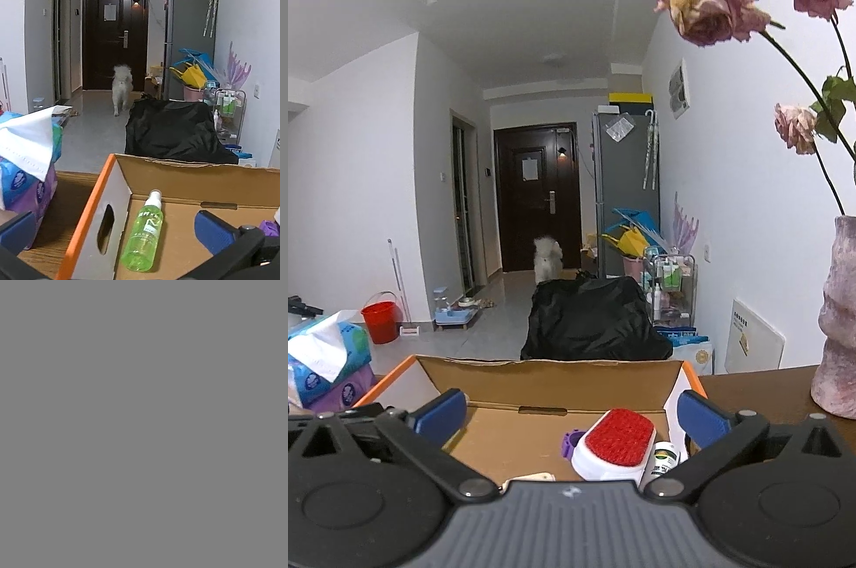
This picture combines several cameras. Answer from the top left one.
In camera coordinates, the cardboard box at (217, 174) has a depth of one foot.
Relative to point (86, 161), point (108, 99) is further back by six feet.
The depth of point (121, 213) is one foot.
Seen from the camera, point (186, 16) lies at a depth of eight feet.
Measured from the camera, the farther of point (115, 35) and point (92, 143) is point (115, 35).
